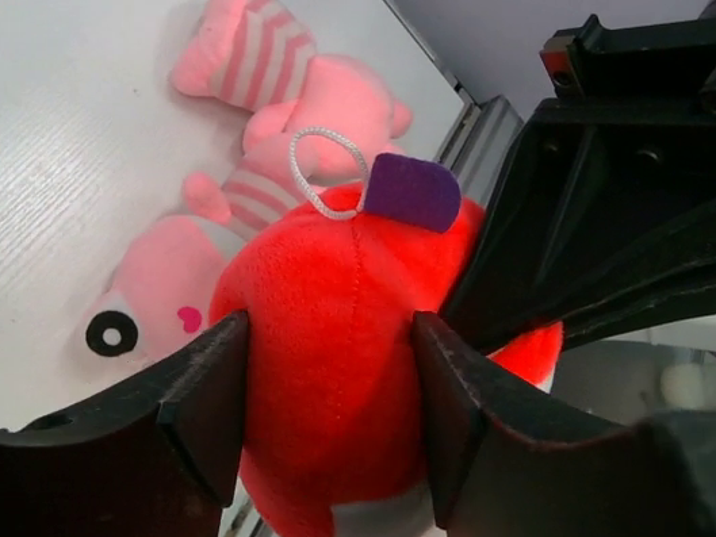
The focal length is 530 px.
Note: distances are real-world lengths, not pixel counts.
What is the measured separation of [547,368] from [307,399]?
2.62 inches

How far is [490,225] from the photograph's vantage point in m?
0.161

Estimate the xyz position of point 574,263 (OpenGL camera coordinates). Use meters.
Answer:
(0.058, 0.001, -0.142)

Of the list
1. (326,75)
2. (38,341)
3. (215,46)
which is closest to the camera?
(38,341)

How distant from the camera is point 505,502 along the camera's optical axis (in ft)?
0.201

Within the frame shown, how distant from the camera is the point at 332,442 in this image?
0.126 meters

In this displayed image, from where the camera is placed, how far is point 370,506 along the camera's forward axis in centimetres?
12.7

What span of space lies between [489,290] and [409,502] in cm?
6.2

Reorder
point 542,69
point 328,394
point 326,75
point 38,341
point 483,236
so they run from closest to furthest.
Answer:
point 328,394 → point 483,236 → point 38,341 → point 326,75 → point 542,69

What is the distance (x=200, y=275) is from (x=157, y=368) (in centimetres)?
22.0

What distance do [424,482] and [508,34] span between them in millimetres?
571

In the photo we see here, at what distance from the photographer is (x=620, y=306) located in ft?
0.480

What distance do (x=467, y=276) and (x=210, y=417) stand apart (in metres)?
0.088

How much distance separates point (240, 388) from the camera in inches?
5.01

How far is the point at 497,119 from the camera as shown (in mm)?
642

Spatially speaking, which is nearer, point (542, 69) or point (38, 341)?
point (38, 341)

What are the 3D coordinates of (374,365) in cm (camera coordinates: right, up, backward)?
(0.4, -2.4, -13.1)

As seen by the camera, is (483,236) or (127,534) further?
(483,236)

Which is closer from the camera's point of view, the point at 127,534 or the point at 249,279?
the point at 127,534

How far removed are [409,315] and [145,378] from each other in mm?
70

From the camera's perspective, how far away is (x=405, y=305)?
0.143 m

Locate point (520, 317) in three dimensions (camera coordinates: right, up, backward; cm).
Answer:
(4.4, -1.3, -14.3)

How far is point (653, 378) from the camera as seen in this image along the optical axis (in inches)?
31.08
